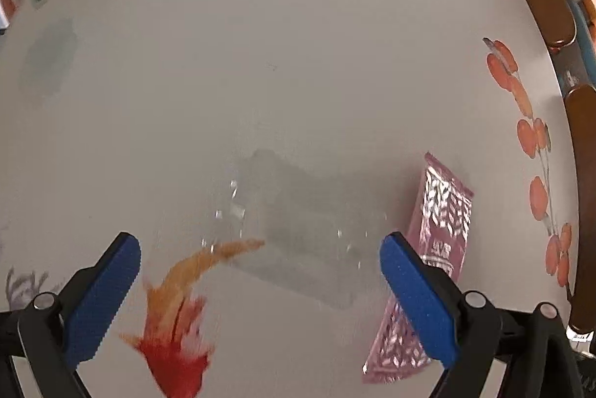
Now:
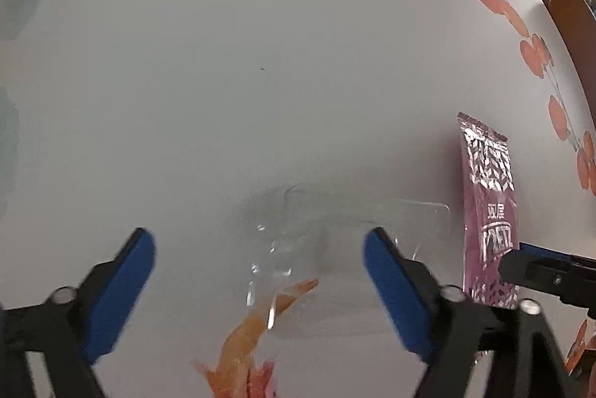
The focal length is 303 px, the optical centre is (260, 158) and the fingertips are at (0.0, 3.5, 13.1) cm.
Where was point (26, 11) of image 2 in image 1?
out of view
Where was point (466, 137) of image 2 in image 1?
[428, 174]
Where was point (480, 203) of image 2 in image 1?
[426, 234]
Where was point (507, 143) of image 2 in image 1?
[473, 199]
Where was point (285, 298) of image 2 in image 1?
[235, 246]
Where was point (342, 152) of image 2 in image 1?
[315, 148]
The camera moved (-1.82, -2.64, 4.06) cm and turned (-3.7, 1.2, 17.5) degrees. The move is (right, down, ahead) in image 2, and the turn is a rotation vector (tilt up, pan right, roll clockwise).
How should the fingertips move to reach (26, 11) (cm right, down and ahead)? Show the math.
Same point in image 1: out of view, so can't triangulate
Estimated depth ≈ 14.9 cm
Right of the camera ≈ -16.9 cm
Down from the camera ≈ -10.6 cm
Offset = (right, down, depth) − fingertips = (-16.9, -10.6, 14.9) − (0.0, 3.5, 13.1) = (-16.9, -14.1, 1.8) cm
Would the fingertips close on that exact spot? no
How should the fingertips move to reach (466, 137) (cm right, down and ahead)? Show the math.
Same point in image 1: (428, 174)
Lens distortion: too large to triangulate
Estimated depth ≈ 18.1 cm
Right of the camera ≈ 14.8 cm
Down from the camera ≈ -1.6 cm
Offset = (right, down, depth) − fingertips = (14.8, -1.6, 18.1) − (0.0, 3.5, 13.1) = (14.8, -5.1, 5.0) cm
Would the fingertips close on that exact spot? no
